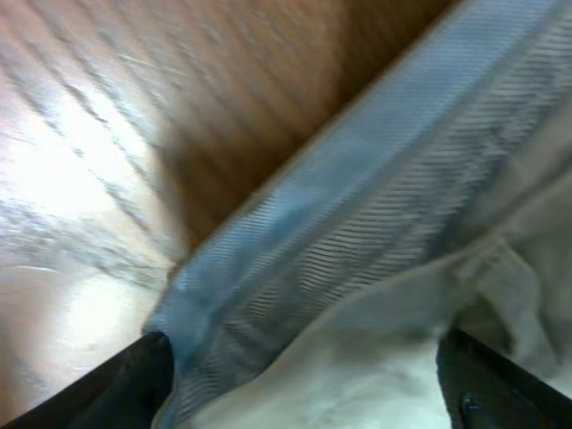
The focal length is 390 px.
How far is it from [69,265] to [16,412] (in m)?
0.06

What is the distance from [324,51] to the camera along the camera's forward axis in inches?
3.73

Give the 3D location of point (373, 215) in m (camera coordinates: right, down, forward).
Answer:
(0.023, 0.000, 0.101)

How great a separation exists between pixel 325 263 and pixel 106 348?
0.236 ft

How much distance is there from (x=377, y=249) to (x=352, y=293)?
0.01 metres

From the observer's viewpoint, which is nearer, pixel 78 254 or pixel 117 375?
pixel 117 375

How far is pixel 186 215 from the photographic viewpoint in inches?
4.19

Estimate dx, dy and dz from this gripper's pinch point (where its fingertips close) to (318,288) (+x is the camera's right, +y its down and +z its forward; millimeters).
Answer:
(5, -13, 13)

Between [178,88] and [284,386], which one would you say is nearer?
[178,88]

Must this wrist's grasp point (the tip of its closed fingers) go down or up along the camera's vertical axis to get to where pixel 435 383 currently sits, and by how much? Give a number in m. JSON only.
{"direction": "down", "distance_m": 0.019}

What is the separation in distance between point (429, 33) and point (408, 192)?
0.128 feet

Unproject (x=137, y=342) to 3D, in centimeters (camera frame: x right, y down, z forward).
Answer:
(-3.2, 2.8, 8.6)

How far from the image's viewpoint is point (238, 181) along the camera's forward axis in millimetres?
105

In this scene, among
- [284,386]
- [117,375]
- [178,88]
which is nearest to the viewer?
[117,375]

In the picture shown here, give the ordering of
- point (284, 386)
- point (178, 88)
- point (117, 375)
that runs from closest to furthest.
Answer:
point (117, 375) < point (178, 88) < point (284, 386)

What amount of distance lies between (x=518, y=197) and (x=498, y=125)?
0.071 ft

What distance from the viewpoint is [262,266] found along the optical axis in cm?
10.6

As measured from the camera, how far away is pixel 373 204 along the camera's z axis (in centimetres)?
10.0

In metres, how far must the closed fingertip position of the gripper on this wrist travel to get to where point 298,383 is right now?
0.03

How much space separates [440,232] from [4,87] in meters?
0.11

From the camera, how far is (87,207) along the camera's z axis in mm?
103

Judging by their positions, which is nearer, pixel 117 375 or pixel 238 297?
pixel 117 375

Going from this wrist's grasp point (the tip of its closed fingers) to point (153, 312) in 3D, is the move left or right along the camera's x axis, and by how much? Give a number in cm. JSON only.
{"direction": "left", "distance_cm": 4.3}

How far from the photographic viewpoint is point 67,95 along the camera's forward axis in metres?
0.09

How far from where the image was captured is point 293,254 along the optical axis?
10.5cm

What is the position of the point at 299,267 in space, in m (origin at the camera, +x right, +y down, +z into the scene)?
(0.004, 0.015, 0.106)

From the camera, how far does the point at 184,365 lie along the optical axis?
0.11 metres
